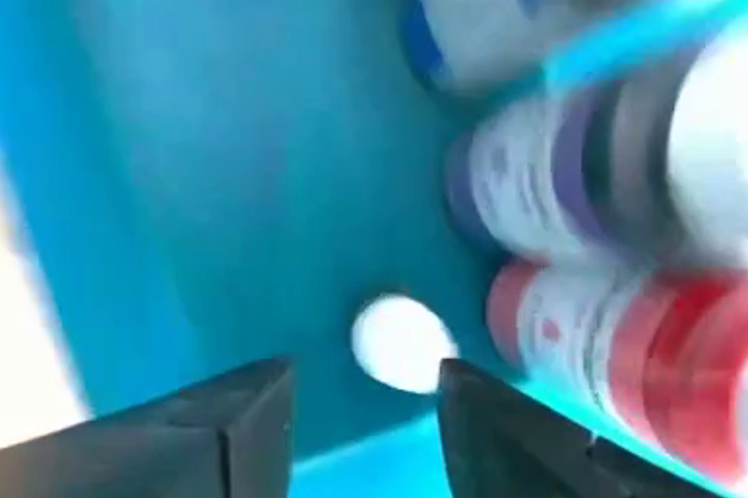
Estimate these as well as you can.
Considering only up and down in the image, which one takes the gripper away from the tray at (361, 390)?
up
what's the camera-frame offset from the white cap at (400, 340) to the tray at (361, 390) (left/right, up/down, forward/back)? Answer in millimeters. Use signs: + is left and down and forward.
(7, 14, 17)
